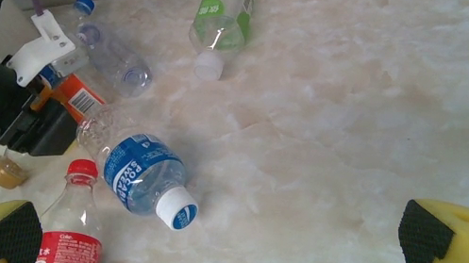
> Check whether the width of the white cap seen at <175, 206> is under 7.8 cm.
Yes.
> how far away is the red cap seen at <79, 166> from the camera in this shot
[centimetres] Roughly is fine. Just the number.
37
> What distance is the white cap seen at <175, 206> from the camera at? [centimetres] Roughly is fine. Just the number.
30
